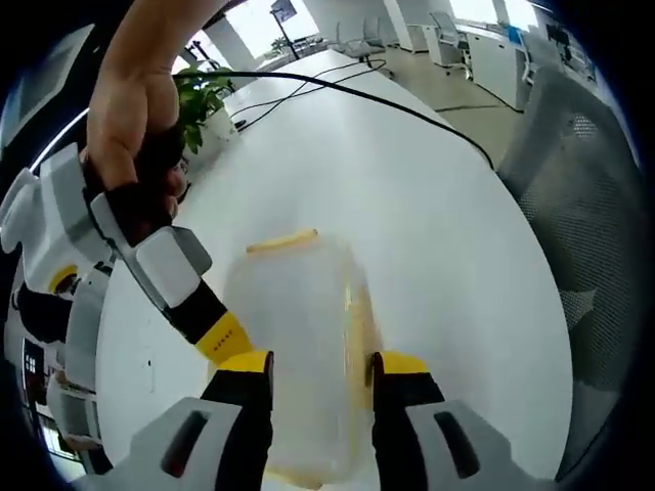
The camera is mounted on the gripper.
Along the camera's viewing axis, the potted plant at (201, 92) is 14.9 in out.
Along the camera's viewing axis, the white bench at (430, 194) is 8.8 in out.
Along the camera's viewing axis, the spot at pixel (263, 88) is 34.0 in out.
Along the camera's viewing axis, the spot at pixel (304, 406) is 6.5 in out.
